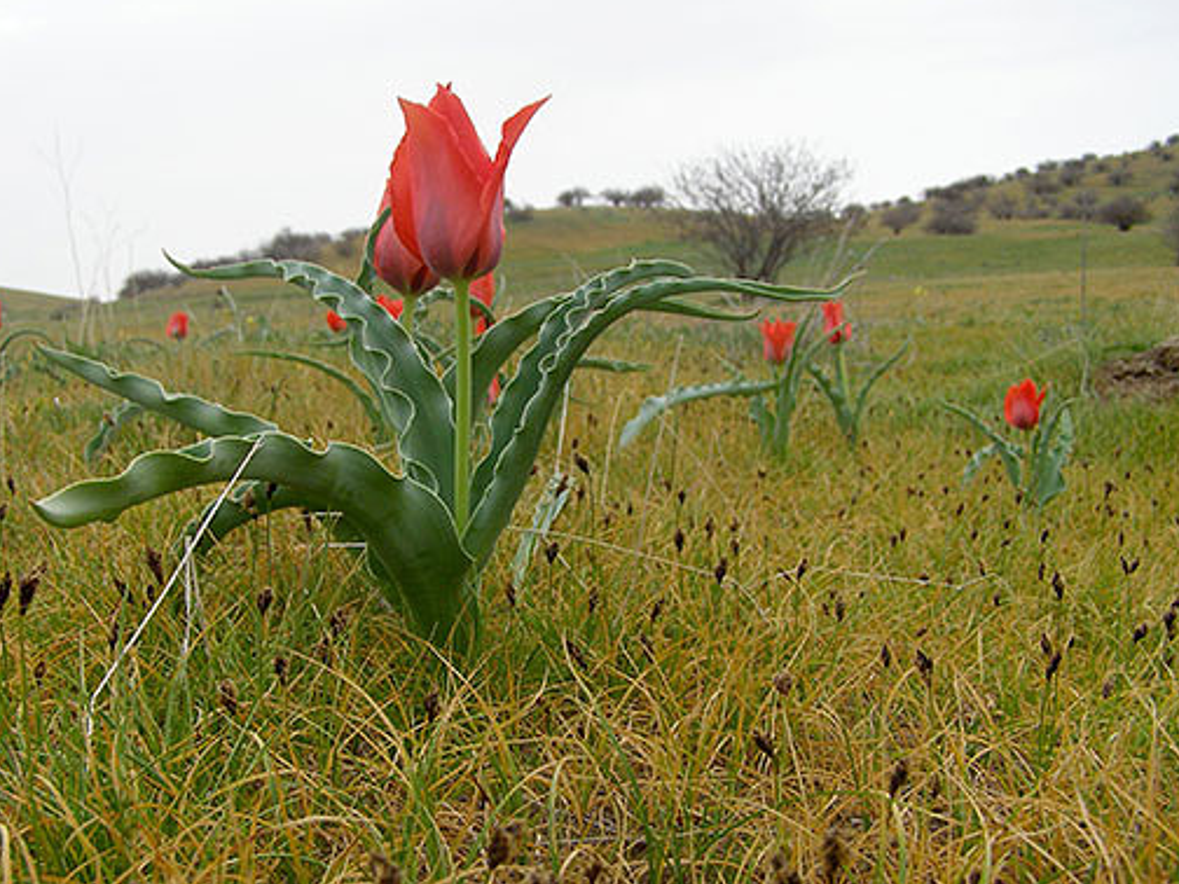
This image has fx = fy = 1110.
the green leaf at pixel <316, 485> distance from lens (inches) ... 12.9
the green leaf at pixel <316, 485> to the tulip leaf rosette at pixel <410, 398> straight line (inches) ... 2.7
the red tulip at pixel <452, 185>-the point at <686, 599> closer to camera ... red tulip at pixel <452, 185>
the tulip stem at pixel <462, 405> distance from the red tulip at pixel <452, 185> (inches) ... 2.7
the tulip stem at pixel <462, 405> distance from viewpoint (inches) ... 14.3
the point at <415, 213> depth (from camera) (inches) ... 13.7
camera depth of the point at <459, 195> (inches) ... 13.5
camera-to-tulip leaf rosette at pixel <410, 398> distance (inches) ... 15.1
